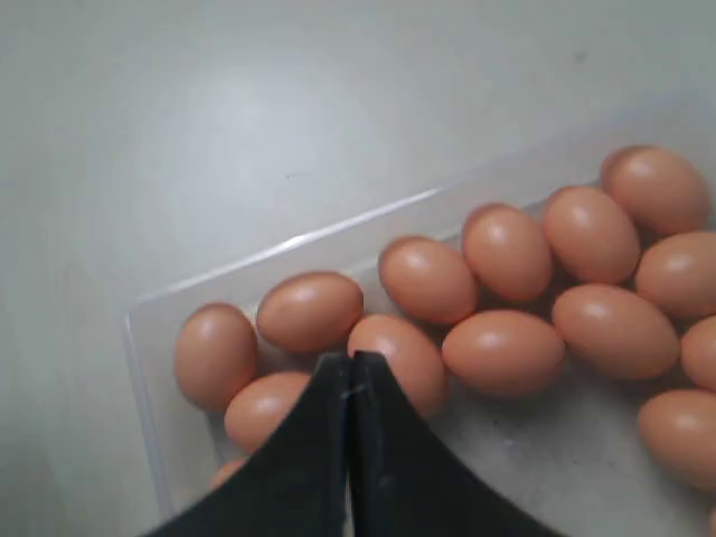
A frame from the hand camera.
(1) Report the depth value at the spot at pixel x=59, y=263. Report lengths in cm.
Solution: 35.4 cm
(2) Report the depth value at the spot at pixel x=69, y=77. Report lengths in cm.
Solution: 40.3 cm
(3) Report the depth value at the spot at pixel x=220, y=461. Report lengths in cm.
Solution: 30.2 cm
